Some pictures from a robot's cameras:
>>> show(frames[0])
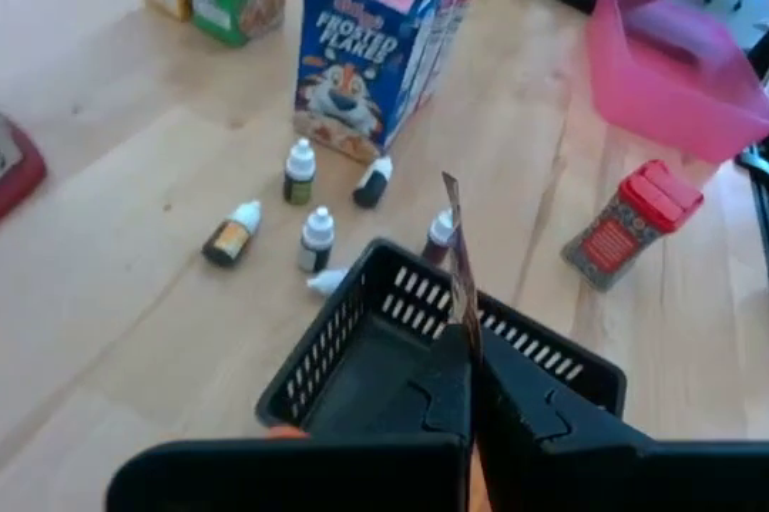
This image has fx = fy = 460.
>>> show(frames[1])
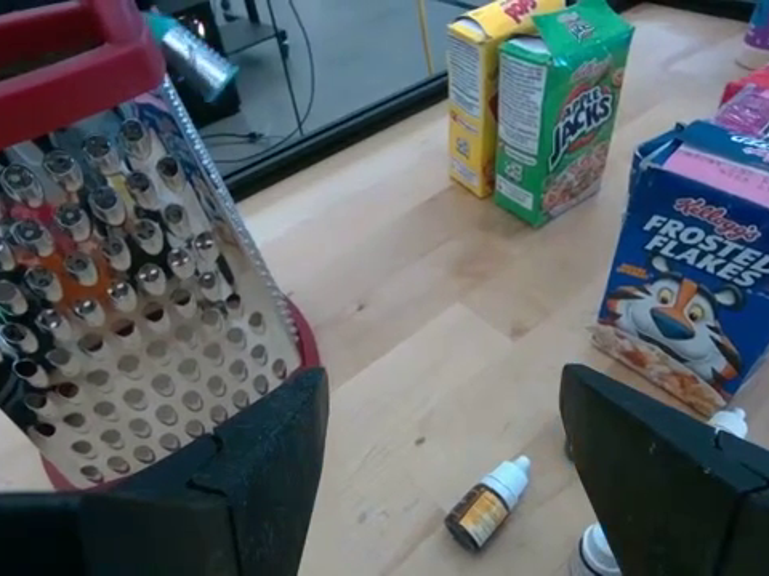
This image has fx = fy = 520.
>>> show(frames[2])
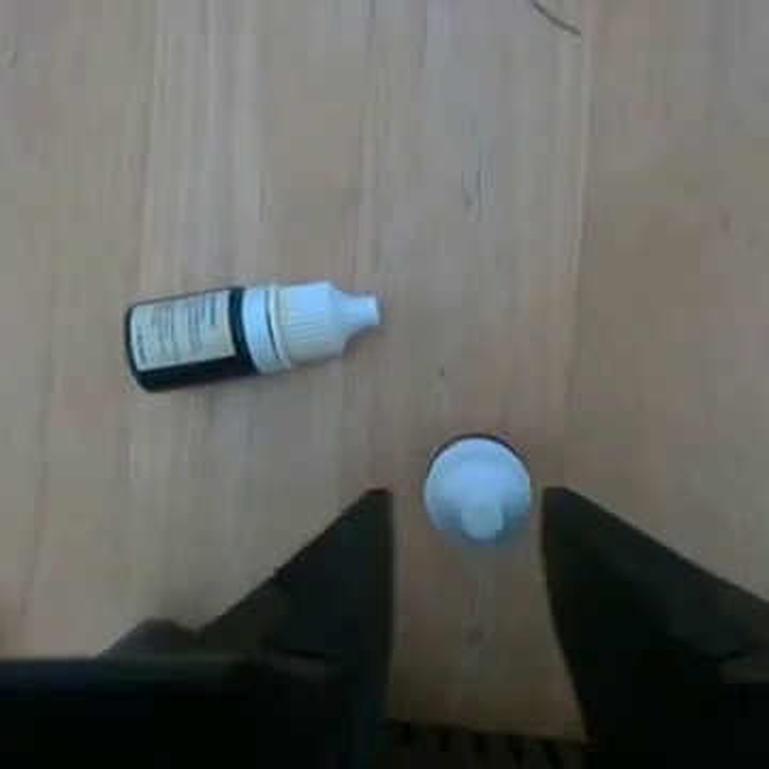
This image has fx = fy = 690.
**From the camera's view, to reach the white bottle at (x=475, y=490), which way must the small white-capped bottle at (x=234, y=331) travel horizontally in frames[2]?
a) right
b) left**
a) right

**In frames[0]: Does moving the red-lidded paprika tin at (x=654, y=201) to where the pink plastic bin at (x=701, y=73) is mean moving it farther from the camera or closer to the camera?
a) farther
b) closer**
a) farther

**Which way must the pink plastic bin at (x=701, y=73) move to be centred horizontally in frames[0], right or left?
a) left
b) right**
a) left

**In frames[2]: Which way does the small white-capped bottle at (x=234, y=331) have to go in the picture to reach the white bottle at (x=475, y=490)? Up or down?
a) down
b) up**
a) down

